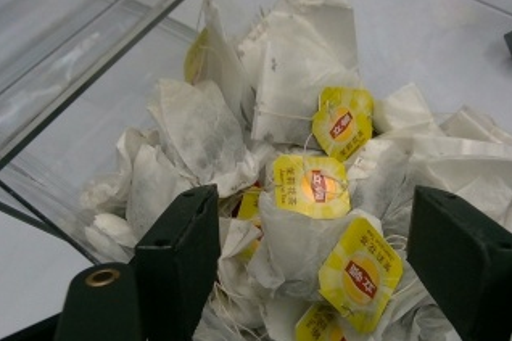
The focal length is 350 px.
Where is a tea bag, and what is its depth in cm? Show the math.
Location: (105, 190)
Endpoints: (98, 211), (138, 130)
Span in pixels = sqrt((138 - 98)^2 + (211 - 130)^2) = 90 px
Real span ≈ 4.1 cm
Distance from the camera = focal length * real span / span in pixels = 350 * 4.1 / 90 = 15.9 cm
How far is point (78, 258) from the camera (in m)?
0.193
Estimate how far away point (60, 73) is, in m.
0.247
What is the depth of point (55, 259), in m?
0.192
